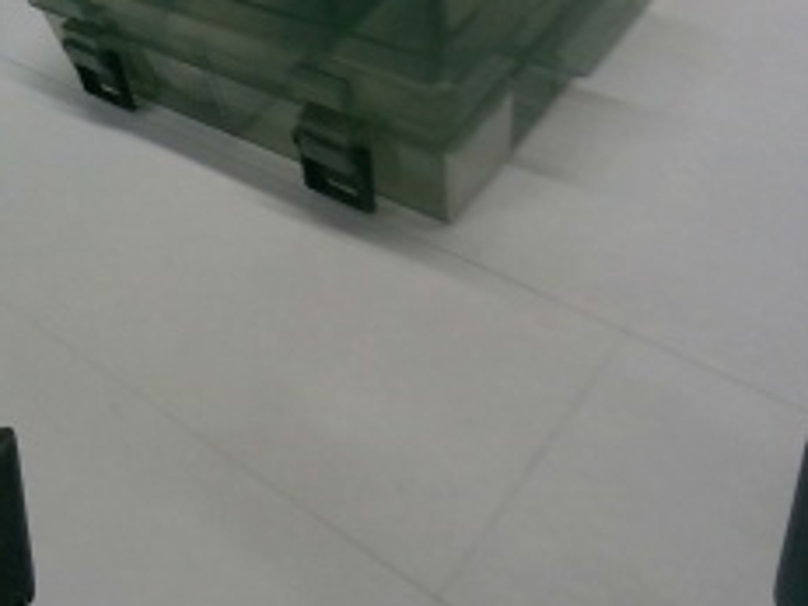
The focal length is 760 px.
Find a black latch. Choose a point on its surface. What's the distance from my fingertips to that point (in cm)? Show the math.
Where the fingertips would meet: pixel (390, 474), depth ≈ 11.2 cm
Black latch: pixel (330, 141), depth ≈ 23.0 cm
Ahead = object depth − fingertip depth = 23.0 − 11.2 = 11.8 cm
Right of the fingertips ≈ -0.9 cm
Down from the fingertips ≈ -9.2 cm
Distance = √(ahead² + right² + down²) = √(11.8² + (-0.9)² + (-9.2)²) = 15.0 cm
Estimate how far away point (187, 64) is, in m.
0.26
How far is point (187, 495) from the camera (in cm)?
21.3
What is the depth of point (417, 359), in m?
0.22
